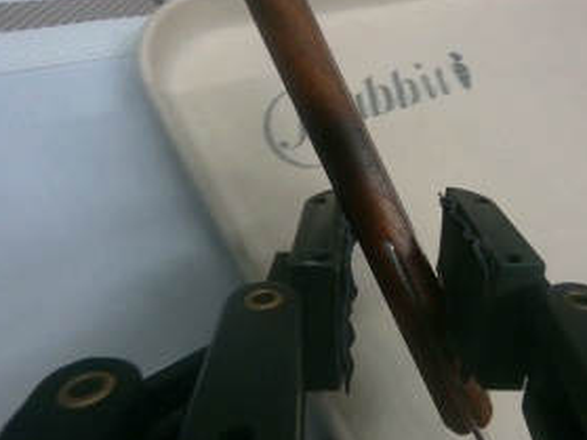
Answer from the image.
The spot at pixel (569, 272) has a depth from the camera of 15.6 centimeters.
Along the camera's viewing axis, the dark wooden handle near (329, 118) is 8.4 centimeters out.
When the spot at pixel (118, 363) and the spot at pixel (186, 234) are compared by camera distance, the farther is the spot at pixel (186, 234).
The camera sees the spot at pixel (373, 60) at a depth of 17.4 centimeters.
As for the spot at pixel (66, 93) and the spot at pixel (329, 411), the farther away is the spot at pixel (66, 93).
